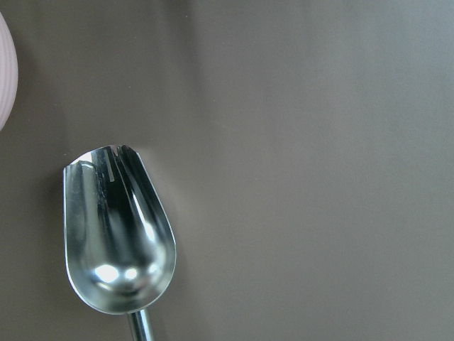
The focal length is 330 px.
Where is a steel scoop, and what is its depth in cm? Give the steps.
Location: (116, 234)
Opposite edges: (114, 147), (123, 314)
Size in the image = √((123 − 114)² + (314 − 147)²) = 167 px
Physical size ≈ 14.7 cm
Depth = focal length × physical size ÷ size in the image = 330 × 14.7 ÷ 167 = 29.0 cm
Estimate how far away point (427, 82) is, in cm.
31.5
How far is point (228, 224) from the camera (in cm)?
32.5
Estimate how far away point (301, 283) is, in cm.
33.5
